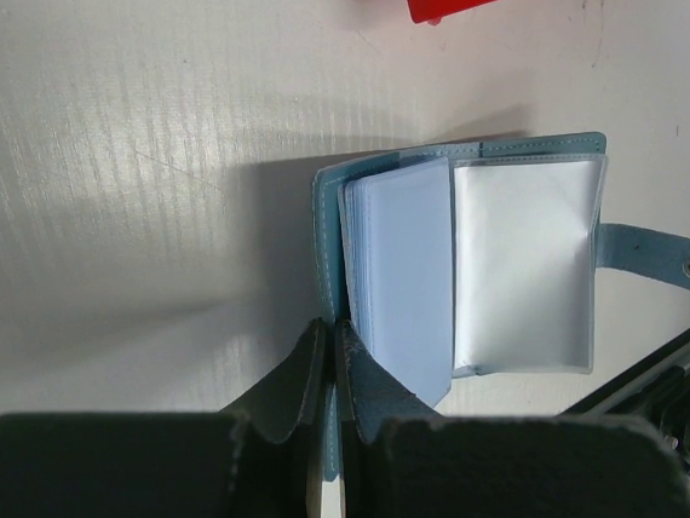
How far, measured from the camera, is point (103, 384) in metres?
0.13

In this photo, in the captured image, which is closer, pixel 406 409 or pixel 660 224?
pixel 406 409

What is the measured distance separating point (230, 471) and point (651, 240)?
0.667 ft

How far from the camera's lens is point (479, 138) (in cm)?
20.1

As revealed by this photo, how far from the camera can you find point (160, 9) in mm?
120

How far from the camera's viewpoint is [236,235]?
0.473 ft

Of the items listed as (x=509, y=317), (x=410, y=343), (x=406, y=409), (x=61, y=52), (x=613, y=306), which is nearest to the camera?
(x=406, y=409)

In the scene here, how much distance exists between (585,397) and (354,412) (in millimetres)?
289

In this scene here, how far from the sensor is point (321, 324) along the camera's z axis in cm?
13.6

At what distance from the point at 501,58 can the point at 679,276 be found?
0.363 ft

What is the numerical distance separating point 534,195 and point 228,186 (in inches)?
4.59

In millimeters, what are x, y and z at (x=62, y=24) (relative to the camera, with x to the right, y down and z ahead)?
(-65, -54, 109)

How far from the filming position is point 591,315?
195mm

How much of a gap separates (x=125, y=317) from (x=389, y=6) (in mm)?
130

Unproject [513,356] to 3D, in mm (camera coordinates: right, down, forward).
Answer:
(70, 41, 198)

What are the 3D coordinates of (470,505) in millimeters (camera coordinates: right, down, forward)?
(8, 15, 29)

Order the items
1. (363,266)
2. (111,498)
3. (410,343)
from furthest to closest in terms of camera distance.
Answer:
(410,343), (363,266), (111,498)

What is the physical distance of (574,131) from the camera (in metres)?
0.24

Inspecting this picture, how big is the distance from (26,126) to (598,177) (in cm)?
18.7

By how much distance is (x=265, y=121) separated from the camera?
0.14 m

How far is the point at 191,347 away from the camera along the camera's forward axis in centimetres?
14.2

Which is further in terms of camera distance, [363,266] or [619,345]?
[619,345]
